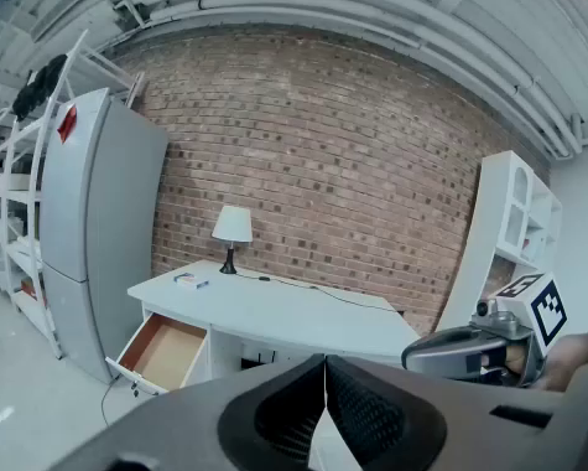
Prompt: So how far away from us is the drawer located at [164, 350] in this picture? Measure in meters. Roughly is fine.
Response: 0.63 m

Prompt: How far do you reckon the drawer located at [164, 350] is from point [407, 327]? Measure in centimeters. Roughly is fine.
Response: 110 cm

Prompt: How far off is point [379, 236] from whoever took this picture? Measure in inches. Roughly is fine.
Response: 43 in

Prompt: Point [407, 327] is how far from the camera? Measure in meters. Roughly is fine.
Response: 0.71 m

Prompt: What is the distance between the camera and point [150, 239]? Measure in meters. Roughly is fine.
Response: 1.11 m

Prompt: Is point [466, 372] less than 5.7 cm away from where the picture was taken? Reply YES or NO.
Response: NO

